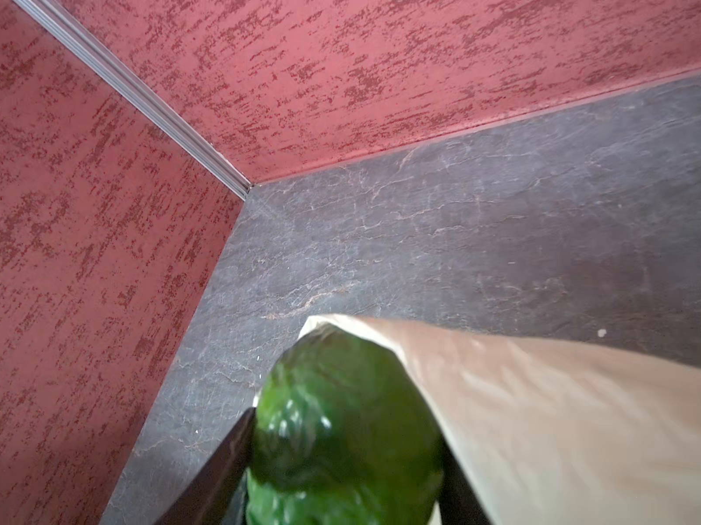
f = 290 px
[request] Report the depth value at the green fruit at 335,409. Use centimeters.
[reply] around 7.0 centimeters
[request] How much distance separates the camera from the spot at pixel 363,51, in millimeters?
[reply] around 413 millimeters
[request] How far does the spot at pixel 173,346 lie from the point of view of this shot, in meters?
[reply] around 0.645 meters
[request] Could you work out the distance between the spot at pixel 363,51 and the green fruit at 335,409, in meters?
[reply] around 0.466 meters
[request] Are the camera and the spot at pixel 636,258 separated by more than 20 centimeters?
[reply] yep
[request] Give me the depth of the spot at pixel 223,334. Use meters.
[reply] around 0.539 meters
